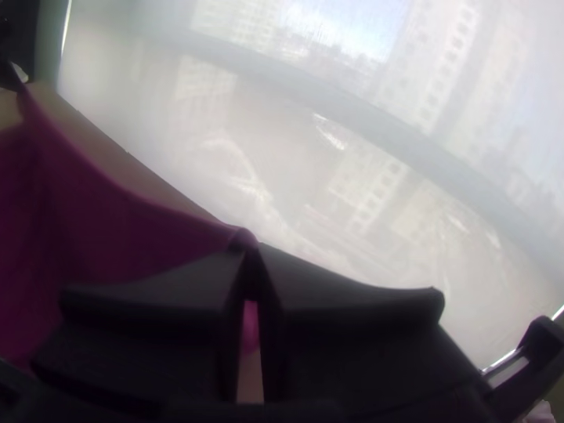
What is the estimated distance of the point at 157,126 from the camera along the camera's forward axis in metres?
0.618

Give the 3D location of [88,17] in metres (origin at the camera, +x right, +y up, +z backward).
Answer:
(-0.643, 0.642, -0.550)

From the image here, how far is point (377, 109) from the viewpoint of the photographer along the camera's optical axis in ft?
1.372

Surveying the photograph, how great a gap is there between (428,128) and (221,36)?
43.8 centimetres

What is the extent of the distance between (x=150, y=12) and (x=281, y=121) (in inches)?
18.08

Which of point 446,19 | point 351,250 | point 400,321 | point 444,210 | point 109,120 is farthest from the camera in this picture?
point 109,120

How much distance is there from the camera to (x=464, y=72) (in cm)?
32.6

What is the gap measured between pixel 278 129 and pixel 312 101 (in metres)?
0.089

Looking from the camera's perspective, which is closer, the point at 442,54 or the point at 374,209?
the point at 442,54

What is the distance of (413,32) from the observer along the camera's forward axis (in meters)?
0.333

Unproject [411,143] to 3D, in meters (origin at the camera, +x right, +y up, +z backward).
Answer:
(0.228, 0.110, -0.419)

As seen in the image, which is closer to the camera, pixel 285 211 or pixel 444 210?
pixel 444 210

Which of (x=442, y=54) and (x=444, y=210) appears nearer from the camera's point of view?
(x=442, y=54)

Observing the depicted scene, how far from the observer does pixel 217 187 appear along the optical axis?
2.019ft

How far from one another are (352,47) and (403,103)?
12.9cm

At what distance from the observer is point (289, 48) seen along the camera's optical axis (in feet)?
1.396

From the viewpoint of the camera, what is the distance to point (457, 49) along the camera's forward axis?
0.313 m

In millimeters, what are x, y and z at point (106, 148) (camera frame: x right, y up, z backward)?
(-295, 101, -377)

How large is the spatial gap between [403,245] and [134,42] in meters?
0.817

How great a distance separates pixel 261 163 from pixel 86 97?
72.1cm

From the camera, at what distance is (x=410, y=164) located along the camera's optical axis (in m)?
0.434

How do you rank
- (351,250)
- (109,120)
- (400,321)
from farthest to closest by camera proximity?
(109,120)
(351,250)
(400,321)

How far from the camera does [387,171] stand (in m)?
0.457
